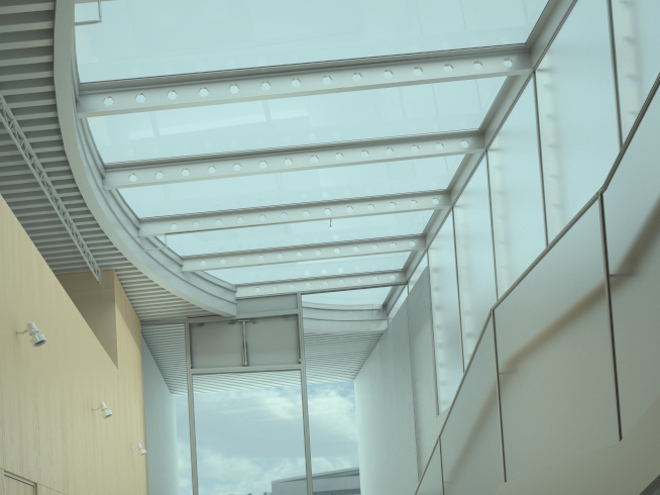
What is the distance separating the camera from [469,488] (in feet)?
17.9

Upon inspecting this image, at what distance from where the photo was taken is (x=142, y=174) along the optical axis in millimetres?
10571

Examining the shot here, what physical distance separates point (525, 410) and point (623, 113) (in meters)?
3.59

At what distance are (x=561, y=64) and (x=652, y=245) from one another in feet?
19.1

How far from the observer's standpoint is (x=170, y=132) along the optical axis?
10.0 metres

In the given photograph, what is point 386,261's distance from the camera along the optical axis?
15312 millimetres

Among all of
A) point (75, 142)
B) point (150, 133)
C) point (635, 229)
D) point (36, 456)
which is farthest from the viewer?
point (150, 133)

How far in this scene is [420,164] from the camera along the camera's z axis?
462 inches

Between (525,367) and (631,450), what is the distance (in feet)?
4.29

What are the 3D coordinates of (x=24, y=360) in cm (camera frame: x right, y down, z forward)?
(-240, 85, 675)

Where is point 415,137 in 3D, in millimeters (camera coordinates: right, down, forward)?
(991, -1199, 10968)

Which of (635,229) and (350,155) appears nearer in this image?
(635,229)

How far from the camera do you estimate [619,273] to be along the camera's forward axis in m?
3.43

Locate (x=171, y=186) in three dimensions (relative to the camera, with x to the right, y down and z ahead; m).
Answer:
(-1.97, -0.71, 11.28)

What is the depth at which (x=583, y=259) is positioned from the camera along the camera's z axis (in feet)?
12.4

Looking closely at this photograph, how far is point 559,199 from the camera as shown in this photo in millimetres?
8567

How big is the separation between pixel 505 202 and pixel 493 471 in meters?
5.67

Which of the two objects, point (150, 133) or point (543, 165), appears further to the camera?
point (150, 133)

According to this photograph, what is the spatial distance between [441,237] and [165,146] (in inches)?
185

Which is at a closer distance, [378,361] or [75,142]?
[75,142]

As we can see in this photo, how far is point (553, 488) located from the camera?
393 cm

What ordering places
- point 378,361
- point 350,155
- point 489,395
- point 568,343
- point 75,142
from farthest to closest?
point 378,361
point 350,155
point 75,142
point 489,395
point 568,343

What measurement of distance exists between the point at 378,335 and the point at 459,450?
9734 mm
